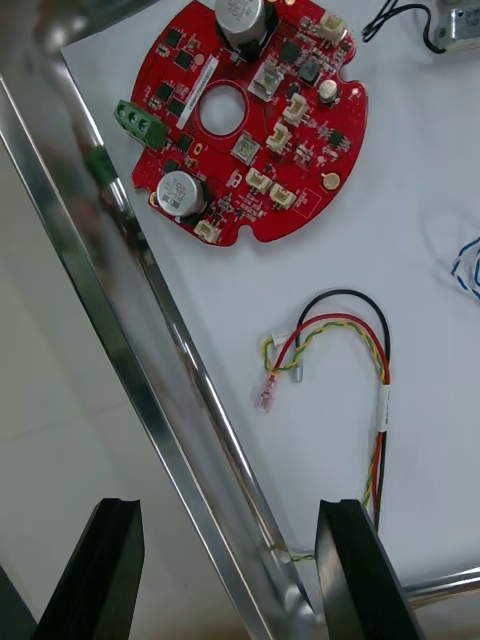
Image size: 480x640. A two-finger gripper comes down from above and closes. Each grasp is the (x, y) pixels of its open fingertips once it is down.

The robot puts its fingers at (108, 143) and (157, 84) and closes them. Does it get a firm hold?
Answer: Yes

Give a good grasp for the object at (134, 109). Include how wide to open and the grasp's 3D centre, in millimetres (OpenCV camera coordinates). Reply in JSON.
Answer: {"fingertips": [[122, 163], [169, 91]], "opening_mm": 33, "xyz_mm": [-34, -74, 152]}

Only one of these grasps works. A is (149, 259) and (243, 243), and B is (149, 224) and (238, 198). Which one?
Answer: B

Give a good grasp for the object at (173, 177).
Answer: [[148, 224], [238, 200]]

